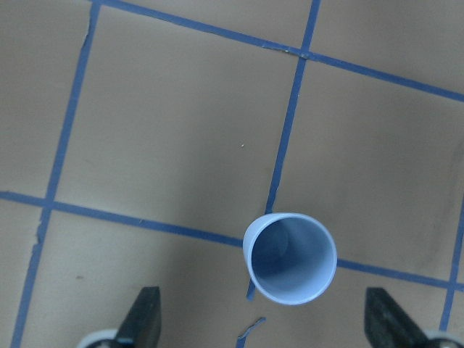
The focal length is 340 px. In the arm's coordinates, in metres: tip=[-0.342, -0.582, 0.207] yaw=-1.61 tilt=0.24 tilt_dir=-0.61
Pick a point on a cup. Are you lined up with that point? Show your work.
Cup: at (288, 248)
Where the gripper would land: (220, 243)
Error right in the image ≈ 0.078 m
Error up in the image ≈ -0.007 m
Image right, in the arm's axes = (cos(yaw), sin(yaw)) = (cos(-1.61), sin(-1.61)) = (-0.039, -0.999)
Image up, in the arm's axes = (-sin(yaw), cos(yaw)) = (0.999, -0.039)
Move = error right · image right + error up · image up = 0.078 · (-0.039, -0.999) + (-0.007) · (0.999, -0.039) = (-0.010, -0.078) m
New position = tip + move = (-0.342, -0.582) + (-0.010, -0.078) = (-0.352, -0.660) m
Distance to move = √((-0.010)² + (-0.078)²) = 0.079 m
Lined up (within 0.02 m)? 0.079 ≥ 0.02, so no
